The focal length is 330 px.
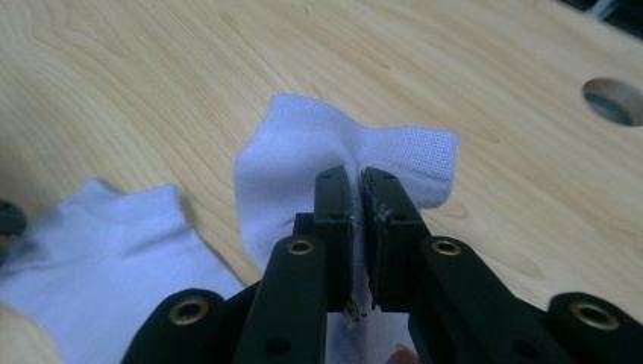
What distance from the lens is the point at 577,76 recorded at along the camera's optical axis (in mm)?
265

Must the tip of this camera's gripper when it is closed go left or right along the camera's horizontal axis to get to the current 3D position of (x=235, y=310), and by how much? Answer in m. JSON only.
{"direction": "left", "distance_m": 0.025}

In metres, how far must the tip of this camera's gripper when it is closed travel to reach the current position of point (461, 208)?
0.121

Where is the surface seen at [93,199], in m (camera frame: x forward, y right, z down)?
(0.192, -0.134, 0.010)

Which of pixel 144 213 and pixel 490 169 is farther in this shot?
pixel 490 169

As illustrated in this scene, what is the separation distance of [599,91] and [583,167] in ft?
0.269

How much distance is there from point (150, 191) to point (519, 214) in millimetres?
220

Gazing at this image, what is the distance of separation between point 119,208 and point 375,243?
166 mm

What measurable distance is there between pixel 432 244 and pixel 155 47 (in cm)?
27.6

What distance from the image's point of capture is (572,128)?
9.37 inches

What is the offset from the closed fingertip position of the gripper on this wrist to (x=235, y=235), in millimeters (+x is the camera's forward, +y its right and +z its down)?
(78, -58, 25)

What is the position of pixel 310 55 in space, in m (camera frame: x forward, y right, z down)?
(0.265, -0.009, -0.102)

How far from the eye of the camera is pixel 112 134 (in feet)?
0.727

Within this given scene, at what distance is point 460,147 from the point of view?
0.741ft

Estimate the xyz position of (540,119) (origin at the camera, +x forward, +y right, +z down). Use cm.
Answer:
(24.1, 16.2, -4.6)

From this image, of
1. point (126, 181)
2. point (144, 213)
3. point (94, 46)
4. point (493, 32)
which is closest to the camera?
point (144, 213)

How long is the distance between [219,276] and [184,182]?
67 millimetres

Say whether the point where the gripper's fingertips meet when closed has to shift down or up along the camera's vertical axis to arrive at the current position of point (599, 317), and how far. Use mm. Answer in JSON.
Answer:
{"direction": "down", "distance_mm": 17}

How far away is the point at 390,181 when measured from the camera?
0.092 m

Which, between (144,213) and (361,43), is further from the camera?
(361,43)

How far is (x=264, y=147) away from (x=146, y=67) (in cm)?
20.9

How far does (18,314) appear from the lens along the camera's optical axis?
0.547 ft

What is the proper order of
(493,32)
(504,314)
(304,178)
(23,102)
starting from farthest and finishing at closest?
(493,32)
(23,102)
(304,178)
(504,314)

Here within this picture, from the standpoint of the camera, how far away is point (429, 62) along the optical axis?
26.6 centimetres

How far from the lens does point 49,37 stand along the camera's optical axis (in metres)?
0.267

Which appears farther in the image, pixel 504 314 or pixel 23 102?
pixel 23 102

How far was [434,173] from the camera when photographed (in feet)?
0.333
